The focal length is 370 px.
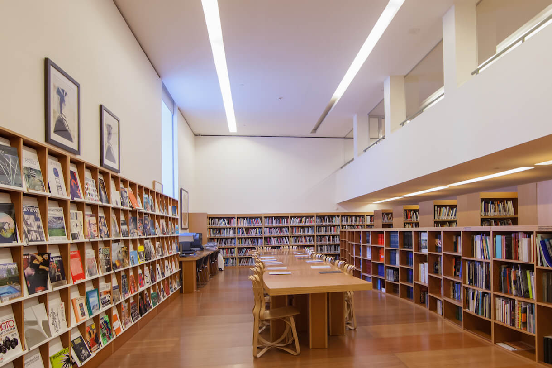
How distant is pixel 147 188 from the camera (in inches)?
230

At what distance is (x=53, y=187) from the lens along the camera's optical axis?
3115mm

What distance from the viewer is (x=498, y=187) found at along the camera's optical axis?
769 centimetres

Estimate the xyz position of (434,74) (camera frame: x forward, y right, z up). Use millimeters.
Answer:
(8327, 3546, 2414)

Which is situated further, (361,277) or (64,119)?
(361,277)

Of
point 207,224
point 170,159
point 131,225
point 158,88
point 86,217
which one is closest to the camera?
point 86,217

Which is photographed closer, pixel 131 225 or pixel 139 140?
pixel 131 225

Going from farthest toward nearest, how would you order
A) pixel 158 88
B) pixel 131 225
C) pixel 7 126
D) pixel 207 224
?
pixel 207 224 → pixel 158 88 → pixel 131 225 → pixel 7 126

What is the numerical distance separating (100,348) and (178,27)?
469cm

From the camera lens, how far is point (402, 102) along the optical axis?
796 cm

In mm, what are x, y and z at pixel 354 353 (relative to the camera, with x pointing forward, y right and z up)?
(3624, 809, -1740)

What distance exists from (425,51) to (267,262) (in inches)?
187

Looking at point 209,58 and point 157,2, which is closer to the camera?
point 157,2

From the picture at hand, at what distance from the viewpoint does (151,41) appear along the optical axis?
6.57 m

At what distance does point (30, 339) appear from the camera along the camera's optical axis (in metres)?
2.61

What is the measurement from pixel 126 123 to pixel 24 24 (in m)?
2.44

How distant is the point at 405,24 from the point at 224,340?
17.5 ft

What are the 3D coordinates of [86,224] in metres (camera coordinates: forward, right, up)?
(3.62, -1.74, -0.39)

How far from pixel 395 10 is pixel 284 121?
6016 millimetres

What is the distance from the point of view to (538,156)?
4.46 m

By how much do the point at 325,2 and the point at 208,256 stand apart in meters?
6.68

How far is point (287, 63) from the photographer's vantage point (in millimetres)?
7505

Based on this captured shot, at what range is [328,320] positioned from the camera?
4.37 meters
